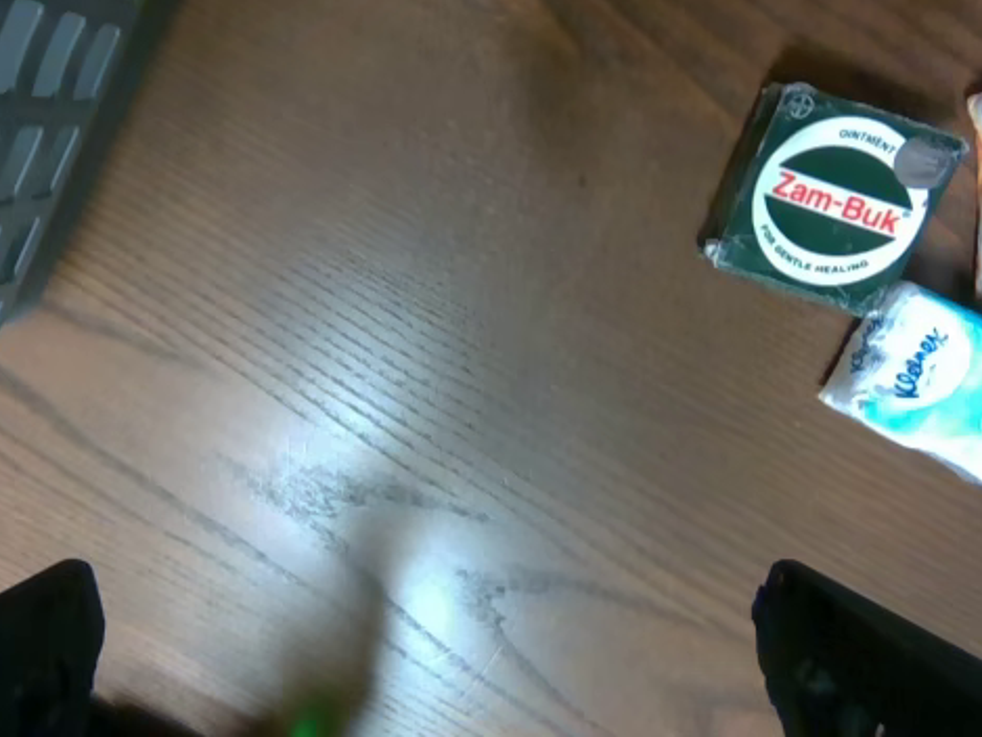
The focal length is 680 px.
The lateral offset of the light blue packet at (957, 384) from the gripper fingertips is 186 millimetres to the right.
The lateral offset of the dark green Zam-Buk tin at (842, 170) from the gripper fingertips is 142 millimetres to the right.
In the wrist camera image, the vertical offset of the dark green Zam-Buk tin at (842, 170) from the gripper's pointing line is 30 millimetres up.
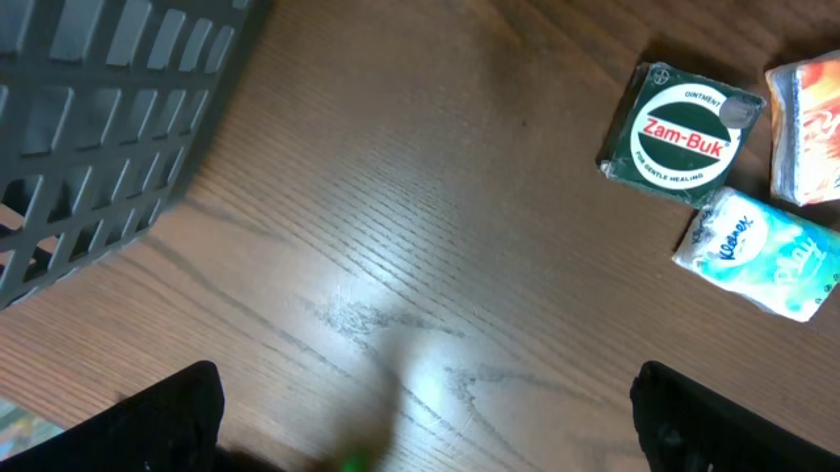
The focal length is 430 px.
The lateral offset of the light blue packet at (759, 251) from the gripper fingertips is 186 millimetres to the right.
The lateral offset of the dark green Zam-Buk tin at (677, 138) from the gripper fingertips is 138 millimetres to the right.
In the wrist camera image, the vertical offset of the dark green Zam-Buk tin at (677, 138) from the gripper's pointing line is 20 millimetres up.
